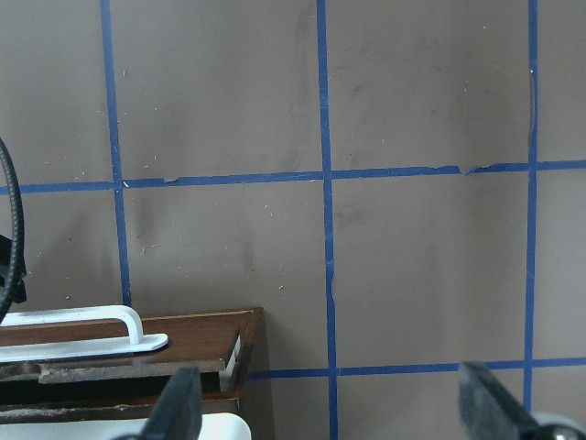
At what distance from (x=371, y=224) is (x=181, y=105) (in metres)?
0.259

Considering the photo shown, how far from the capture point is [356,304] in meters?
0.513

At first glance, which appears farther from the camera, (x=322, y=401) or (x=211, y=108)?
(x=322, y=401)

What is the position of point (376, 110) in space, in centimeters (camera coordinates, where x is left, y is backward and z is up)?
(-9.5, -48.9, 12.8)

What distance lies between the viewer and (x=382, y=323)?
515 millimetres

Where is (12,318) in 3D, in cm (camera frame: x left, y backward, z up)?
(25.7, -38.6, -8.8)

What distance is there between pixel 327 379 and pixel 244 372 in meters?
0.210

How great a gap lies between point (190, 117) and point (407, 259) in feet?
0.997

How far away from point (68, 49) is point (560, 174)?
587 millimetres

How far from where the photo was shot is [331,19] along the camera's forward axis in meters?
0.478

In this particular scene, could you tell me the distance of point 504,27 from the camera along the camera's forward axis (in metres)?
0.479

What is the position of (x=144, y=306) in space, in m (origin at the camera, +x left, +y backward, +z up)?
(0.181, -0.514, -0.103)

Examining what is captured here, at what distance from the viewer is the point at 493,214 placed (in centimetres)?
50.1

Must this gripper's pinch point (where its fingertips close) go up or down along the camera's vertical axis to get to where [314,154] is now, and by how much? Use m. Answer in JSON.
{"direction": "up", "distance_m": 0.136}

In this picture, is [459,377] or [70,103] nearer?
[70,103]

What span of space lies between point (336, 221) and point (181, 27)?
28.3 centimetres

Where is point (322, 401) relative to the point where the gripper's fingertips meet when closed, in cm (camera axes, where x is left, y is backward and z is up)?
(-2.3, -36.5, -16.4)

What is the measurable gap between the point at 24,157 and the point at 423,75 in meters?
0.472

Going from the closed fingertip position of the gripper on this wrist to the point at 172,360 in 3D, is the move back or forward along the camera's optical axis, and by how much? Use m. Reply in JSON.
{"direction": "forward", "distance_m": 0.205}

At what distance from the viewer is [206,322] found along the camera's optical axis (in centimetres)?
48.1

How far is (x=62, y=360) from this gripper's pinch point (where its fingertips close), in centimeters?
30.5

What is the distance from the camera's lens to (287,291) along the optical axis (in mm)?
512

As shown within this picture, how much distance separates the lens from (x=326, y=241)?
1.657 feet

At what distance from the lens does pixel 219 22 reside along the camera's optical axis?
479mm
